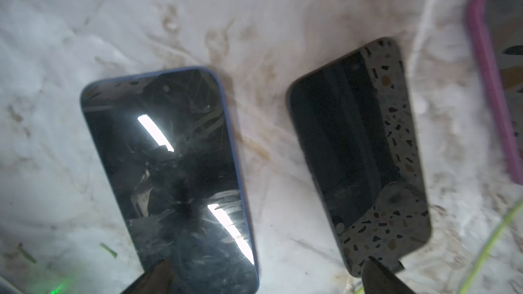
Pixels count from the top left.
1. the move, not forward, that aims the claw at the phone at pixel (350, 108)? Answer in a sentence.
Adjust 0.049 m to the right and 0.059 m up.
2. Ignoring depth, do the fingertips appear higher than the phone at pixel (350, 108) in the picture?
No.
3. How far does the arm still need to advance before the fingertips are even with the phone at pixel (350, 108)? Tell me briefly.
Roughly 0.055 m.
